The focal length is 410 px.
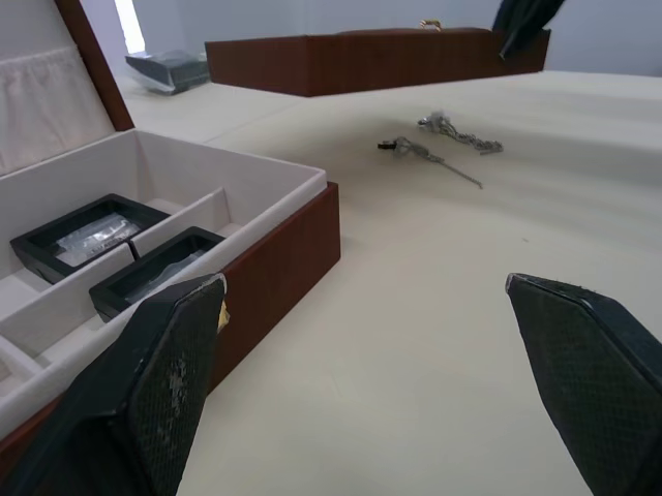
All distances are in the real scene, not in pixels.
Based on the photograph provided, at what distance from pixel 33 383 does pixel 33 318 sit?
0.088 meters

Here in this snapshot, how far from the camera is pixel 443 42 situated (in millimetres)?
247

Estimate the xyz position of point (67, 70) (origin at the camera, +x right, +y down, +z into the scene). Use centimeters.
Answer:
(-17.4, -11.7, 27.1)

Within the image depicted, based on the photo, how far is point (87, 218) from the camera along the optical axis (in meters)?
0.265

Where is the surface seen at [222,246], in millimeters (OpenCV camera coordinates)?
(-42, 0, 162)

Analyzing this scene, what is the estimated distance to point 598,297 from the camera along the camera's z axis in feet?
0.241

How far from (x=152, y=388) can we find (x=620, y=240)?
0.890 ft

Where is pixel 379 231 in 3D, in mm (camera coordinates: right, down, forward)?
(32, -10, 266)

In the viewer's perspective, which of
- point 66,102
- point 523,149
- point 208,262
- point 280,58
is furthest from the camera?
point 523,149

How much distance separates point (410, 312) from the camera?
20.6 centimetres

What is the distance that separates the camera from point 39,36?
0.257 m

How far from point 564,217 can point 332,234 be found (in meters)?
0.158

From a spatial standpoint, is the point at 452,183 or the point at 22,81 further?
the point at 452,183

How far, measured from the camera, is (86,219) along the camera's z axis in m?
0.264

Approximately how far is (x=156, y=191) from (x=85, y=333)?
13.1 centimetres

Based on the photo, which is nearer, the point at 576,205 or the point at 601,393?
the point at 601,393

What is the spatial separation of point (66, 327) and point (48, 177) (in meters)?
0.105

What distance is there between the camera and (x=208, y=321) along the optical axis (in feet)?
0.285

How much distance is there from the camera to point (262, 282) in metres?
0.183

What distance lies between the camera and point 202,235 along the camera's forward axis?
0.766ft

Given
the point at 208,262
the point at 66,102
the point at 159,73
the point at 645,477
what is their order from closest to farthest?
the point at 645,477 < the point at 208,262 < the point at 66,102 < the point at 159,73

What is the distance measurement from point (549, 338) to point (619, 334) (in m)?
0.018
